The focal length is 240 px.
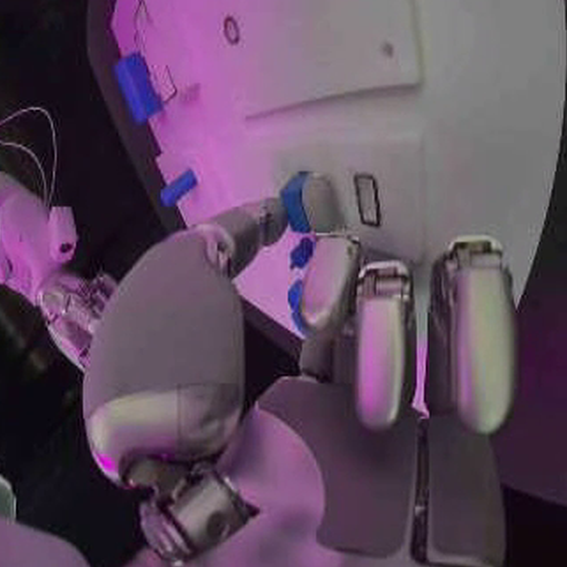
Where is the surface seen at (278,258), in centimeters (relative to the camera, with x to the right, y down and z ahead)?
(-0.5, -1.9, 22.3)

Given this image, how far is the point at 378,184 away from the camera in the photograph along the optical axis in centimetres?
9.7

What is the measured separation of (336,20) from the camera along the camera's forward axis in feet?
0.209

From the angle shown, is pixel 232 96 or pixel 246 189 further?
pixel 246 189

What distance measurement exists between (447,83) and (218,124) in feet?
0.508

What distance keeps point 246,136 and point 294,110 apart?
0.161 ft

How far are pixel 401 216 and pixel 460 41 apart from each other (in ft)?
0.210

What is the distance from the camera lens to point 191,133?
0.639 feet

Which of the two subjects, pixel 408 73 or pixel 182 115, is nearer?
pixel 408 73

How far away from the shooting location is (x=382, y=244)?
0.380 feet

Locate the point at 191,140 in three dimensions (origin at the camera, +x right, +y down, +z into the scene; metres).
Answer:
(-0.090, -0.109, 0.202)

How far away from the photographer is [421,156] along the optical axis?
0.079 meters

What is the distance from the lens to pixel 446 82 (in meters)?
0.057

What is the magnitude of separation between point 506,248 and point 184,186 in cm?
24.9

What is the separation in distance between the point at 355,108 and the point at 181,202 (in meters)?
0.270

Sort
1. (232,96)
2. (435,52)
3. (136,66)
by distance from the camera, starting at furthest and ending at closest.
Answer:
(136,66) > (232,96) > (435,52)

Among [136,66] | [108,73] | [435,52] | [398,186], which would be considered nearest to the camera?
[435,52]

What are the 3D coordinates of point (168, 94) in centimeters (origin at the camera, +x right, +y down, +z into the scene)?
(-9.1, -11.4, 14.7)

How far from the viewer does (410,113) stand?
0.073 m

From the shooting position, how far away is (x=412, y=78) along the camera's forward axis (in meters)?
0.061

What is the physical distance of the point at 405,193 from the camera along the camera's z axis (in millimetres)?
91

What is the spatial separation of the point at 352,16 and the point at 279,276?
19.8 cm
